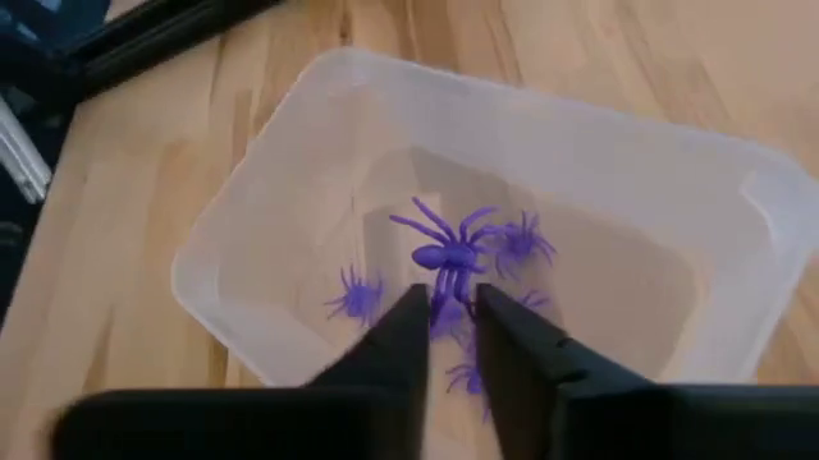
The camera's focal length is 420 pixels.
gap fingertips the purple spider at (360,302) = 4.1 inches
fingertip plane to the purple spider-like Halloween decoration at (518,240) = 3.0 inches
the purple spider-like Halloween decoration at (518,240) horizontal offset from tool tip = right 1.4 inches
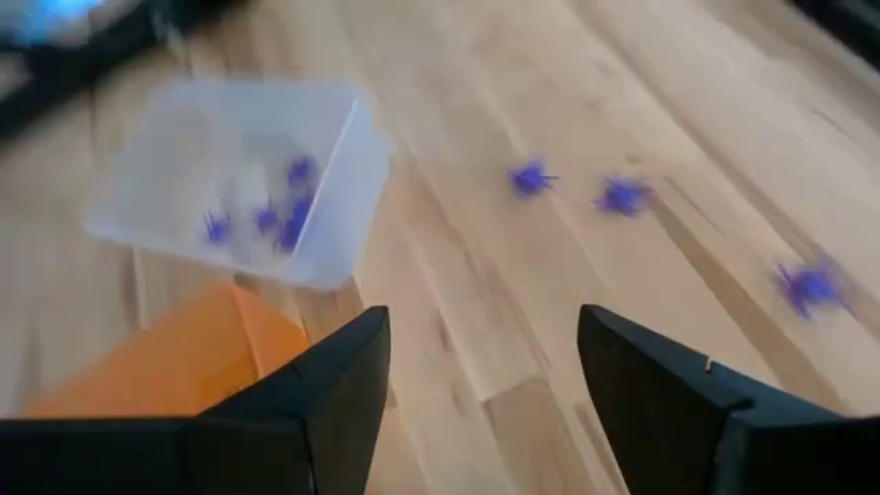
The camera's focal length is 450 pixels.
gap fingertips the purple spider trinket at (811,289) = 7.7 inches
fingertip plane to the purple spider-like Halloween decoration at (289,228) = 8.3 inches
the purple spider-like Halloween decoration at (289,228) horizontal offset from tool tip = left 5.0 inches
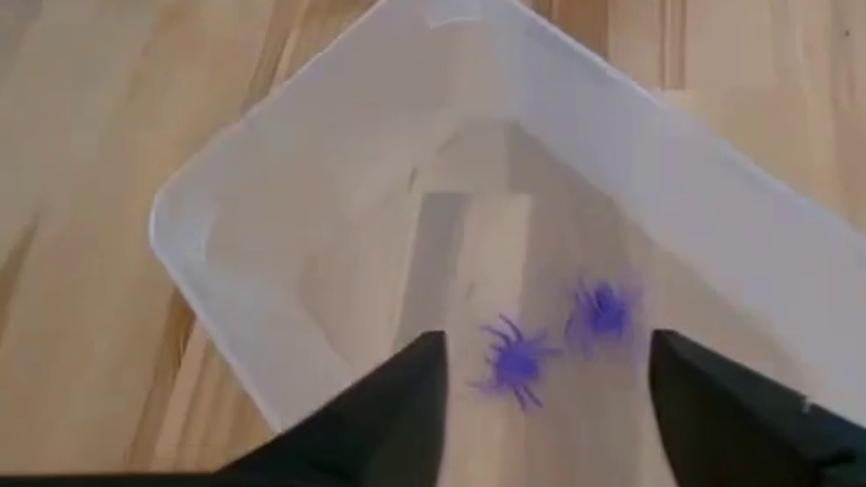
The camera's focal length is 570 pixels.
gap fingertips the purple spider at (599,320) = 3.4 inches
